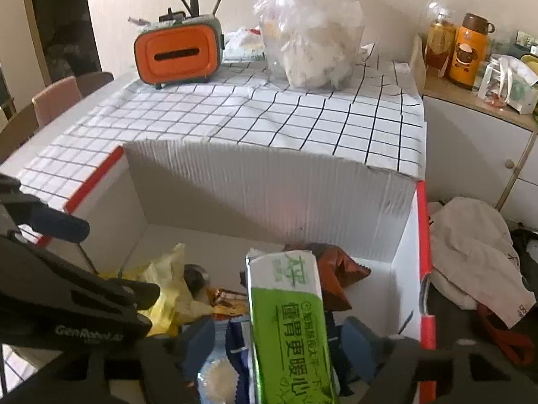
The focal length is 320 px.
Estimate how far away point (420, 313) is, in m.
0.167
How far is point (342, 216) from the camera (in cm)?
28.1
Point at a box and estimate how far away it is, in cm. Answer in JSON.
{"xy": [270, 182], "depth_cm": 27.5}
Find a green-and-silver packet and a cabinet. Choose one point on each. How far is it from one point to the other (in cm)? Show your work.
Green-and-silver packet: at (291, 325), depth ≈ 18.5 cm
Cabinet: at (515, 156), depth ≈ 58.8 cm
Offset in the image plane ≈ 60.8 cm
Depth offset = 58.8 - 18.5 = 40.3 cm
Distance = sqrt(offset in the image plane^2 + depth offset^2) = sqrt(60.8^2 + 40.3^2) = 72.9 cm
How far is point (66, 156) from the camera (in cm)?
47.1
